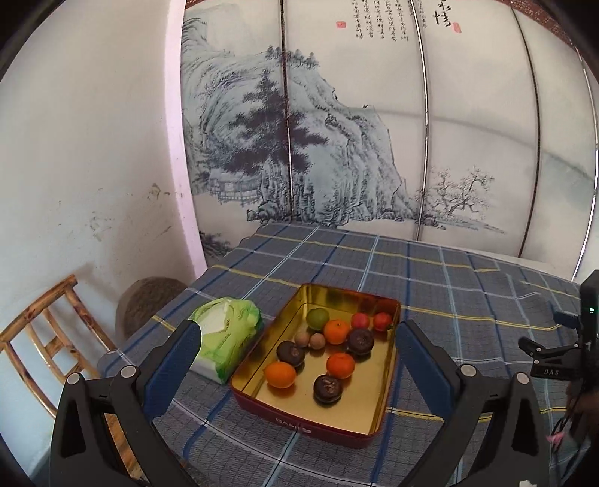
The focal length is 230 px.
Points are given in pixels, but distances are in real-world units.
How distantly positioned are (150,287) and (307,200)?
775 mm

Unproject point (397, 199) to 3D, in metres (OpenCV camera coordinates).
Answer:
(0.357, -0.198, 0.757)

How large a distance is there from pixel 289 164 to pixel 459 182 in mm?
625

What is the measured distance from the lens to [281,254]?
61.6cm

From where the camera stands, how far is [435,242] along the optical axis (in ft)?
2.53

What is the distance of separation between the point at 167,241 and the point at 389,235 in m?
0.97

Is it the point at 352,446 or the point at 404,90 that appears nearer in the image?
the point at 352,446

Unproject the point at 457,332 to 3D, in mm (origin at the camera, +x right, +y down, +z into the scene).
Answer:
(285, 139, 324)

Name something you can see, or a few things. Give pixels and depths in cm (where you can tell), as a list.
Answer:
- green fruit (318,317): 35.5 cm
- gold-lined tin (369,410): 23.0 cm
- painted screen (356,131): 68.4 cm
- wooden chair (54,346)
- plaid tablecloth (431,270): 51.4 cm
- green tissue pack (225,337): 28.0 cm

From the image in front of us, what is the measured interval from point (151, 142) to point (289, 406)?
3.468 ft

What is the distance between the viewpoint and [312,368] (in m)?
0.30

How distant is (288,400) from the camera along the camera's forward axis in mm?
252

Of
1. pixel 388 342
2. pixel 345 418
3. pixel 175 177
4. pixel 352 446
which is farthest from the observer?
pixel 175 177

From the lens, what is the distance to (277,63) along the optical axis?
2.017 ft

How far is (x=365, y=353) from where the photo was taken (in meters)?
0.30

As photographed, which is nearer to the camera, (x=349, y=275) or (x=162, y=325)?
(x=162, y=325)

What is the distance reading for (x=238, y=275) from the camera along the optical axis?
1.723 ft

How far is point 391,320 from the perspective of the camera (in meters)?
0.35
